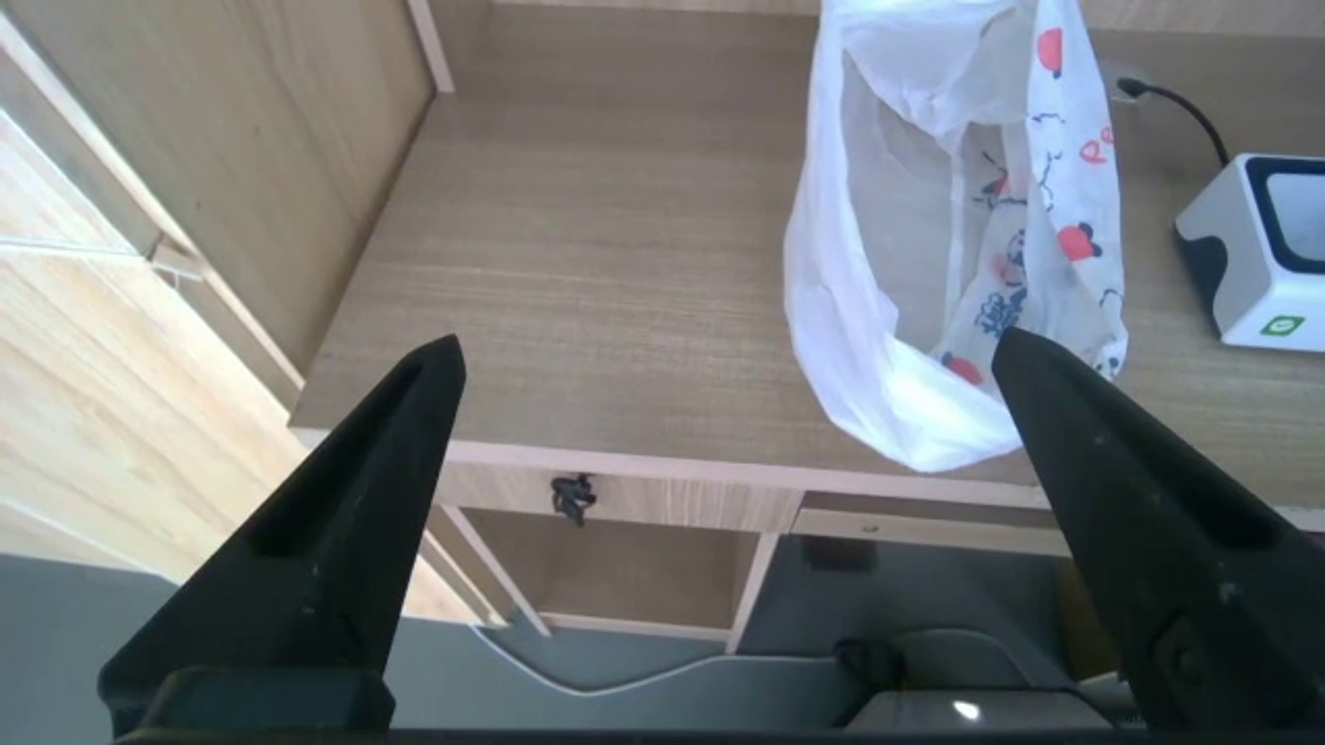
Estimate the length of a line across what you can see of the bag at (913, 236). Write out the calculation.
Actual size ≈ 19.3 cm
Edge pixels: (785, 236), (1121, 236)
Size in pixels = 1121 - 785 = 336 px
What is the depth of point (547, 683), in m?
0.973
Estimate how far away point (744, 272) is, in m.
0.459
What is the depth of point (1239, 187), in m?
0.418
